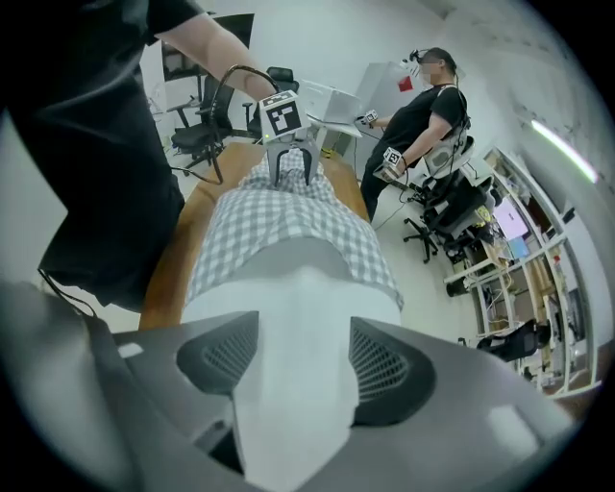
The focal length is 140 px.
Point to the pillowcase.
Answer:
(280, 221)

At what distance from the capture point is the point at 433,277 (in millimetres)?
1500
